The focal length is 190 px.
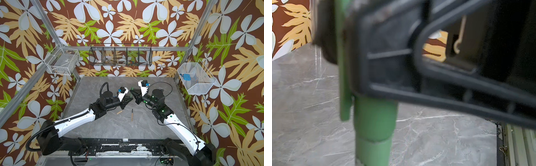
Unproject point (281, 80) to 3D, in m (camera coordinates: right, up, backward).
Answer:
(-0.369, 0.009, -0.511)

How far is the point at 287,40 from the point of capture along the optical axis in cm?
61.2

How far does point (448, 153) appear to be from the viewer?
0.484m

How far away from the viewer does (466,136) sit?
0.547 m

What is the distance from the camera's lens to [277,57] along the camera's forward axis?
590 mm

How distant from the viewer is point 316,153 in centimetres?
37.6

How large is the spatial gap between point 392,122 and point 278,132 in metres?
0.445

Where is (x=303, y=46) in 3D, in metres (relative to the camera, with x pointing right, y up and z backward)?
(-0.390, 0.134, -0.676)

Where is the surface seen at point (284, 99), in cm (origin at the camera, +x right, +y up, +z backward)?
(-32.4, -4.1, -46.1)

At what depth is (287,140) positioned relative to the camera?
0.377 meters

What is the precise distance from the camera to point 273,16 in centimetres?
53.0

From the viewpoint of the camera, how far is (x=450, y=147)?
1.644 feet

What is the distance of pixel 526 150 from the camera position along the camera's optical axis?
0.567 m
